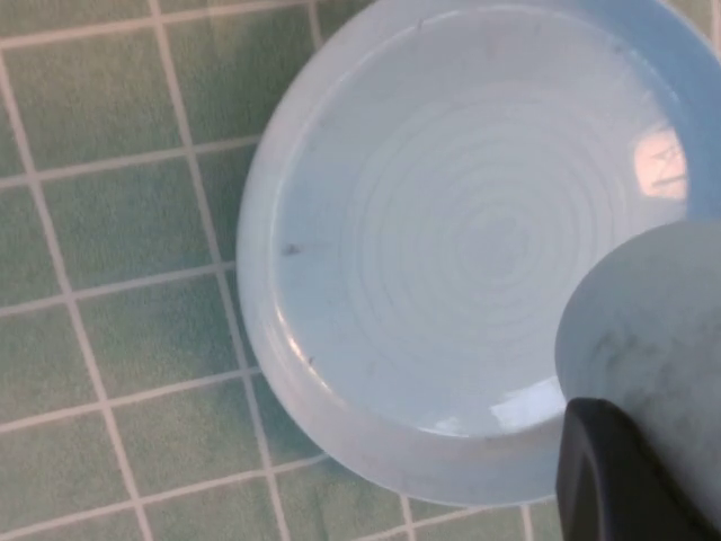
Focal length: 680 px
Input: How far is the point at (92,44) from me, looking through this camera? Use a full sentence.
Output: The z-distance from the camera to the point at (92,44) is 20.8cm.
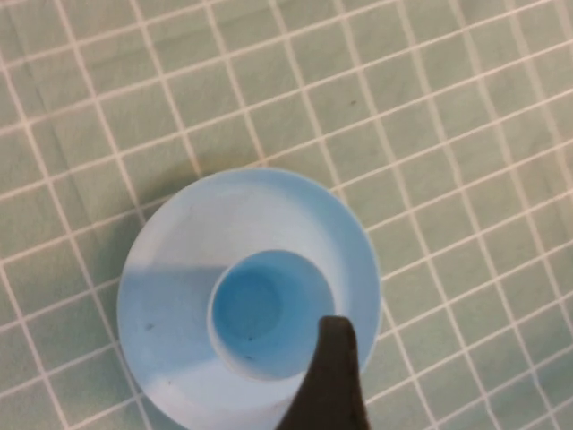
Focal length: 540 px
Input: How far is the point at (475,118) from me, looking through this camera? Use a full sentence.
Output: The z-distance from the camera to the point at (475,118) is 44.4cm.
